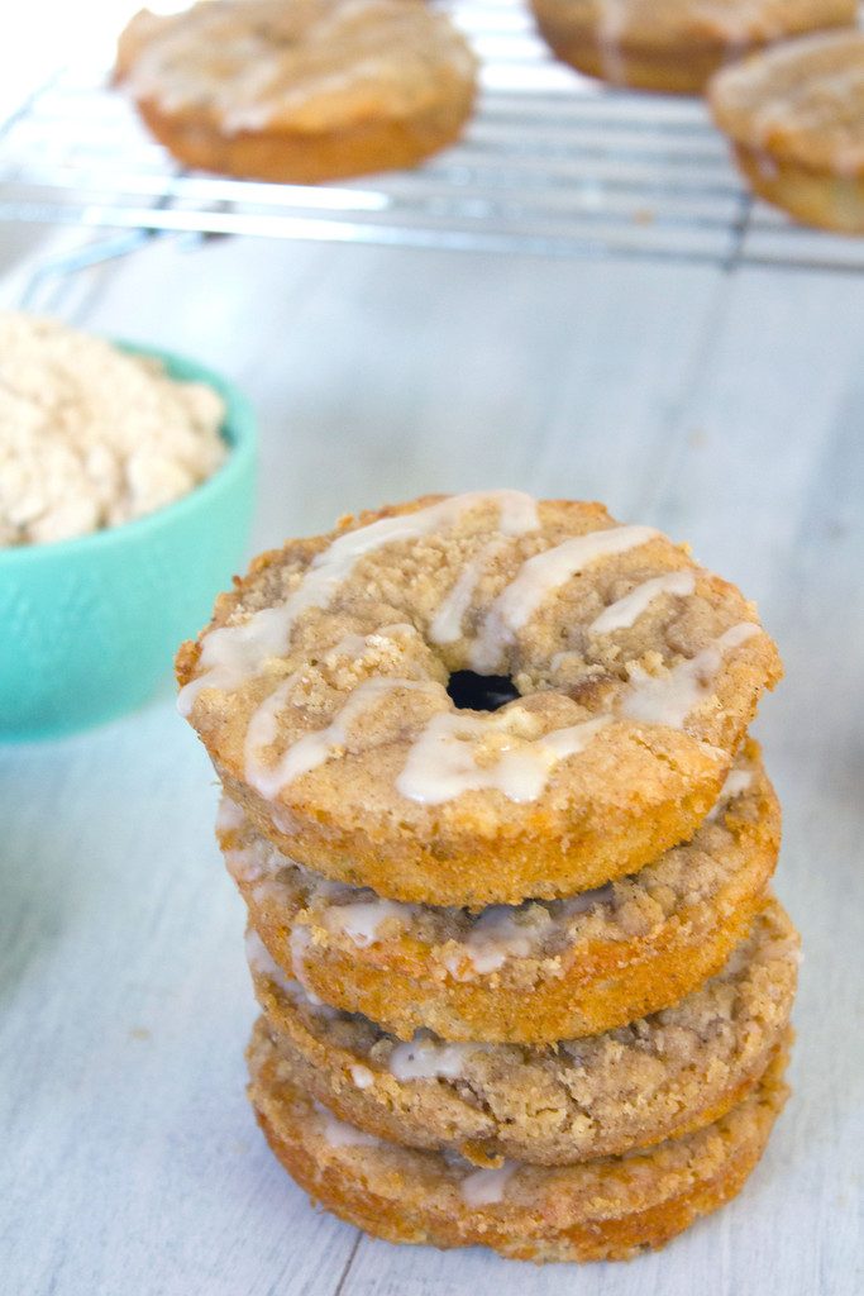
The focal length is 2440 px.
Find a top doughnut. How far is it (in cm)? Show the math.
Pixel: (440, 766)
Edge pixels: (181, 709), (777, 679)
Size in the image = √((777 - 181)² + (709 - 679)²) = 597 px
Real size ≈ 8.3 cm
Distance from the camera = focal length × real size / size in the image = 2440 × 8.3 / 597 = 33.9 cm
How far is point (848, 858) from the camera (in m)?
0.439
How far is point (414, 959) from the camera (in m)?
0.329
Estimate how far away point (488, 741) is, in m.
0.327
